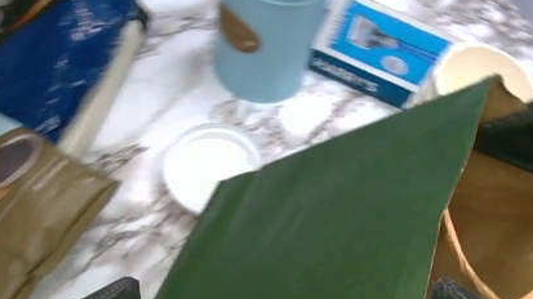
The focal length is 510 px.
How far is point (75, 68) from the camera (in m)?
0.437
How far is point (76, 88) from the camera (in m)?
0.440
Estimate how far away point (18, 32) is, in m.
0.429
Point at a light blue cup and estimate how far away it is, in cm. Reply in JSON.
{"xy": [261, 66], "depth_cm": 49.8}
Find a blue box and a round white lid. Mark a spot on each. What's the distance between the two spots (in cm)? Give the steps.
Blue box: pixel (373, 49), depth ≈ 57.6 cm
Round white lid: pixel (213, 152), depth ≈ 48.8 cm
Offset across the image ≈ 21.2 cm
Depth offset = 57.6 - 48.8 = 8.8 cm
Total distance = √(offset across the image² + depth offset²) = √(21.2² + 8.8²) = 23.0 cm
